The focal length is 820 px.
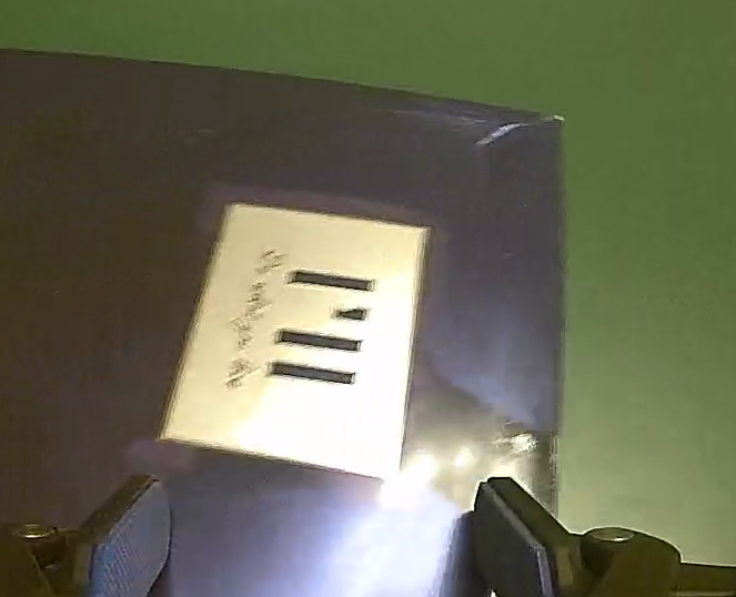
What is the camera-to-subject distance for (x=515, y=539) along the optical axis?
116mm

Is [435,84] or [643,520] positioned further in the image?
[435,84]

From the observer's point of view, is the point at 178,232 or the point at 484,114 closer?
the point at 178,232

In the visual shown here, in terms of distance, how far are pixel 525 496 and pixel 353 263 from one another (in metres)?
0.08

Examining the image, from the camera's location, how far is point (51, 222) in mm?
196

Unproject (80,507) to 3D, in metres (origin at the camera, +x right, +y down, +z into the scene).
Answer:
(-0.058, 0.043, 0.158)

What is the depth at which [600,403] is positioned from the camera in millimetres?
248

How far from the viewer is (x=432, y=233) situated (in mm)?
202

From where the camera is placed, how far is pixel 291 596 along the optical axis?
15.2 centimetres

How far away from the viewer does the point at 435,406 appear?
0.18 meters

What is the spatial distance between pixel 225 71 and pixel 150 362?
95mm

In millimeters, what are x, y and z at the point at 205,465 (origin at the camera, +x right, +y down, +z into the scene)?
(-33, 34, 165)

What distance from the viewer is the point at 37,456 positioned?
16.3cm

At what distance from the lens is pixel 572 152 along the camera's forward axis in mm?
306

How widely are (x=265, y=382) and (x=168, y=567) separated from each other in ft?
0.15

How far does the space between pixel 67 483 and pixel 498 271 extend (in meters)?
0.11
